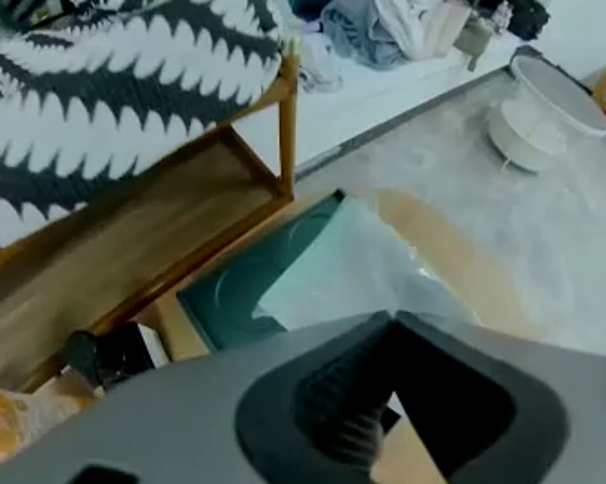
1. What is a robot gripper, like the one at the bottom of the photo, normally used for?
It is normally used for grasping, holding and moving objects.
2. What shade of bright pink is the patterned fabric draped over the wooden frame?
The patterned fabric isn't pink; it is dark grey or black and white.
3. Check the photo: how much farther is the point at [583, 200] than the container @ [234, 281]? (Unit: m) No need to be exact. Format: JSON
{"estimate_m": 0.75}
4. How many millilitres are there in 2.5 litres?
2,500 millilitres
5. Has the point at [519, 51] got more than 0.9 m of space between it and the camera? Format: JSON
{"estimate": true}
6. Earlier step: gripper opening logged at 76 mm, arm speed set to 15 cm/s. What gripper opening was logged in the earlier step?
76 mm
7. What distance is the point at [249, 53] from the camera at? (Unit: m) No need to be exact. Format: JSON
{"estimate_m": 0.21}
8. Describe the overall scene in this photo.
The camera looks down past a grey and black gripper at a cluttered indoor area. A wooden piece of furniture with patterned fabric on it stands at the left, next to a flat dark green item partly under a pale, translucent sheet. Clothes or cloths are piled on a white surface at the top, and a round white object sits on the pale floor at the right.
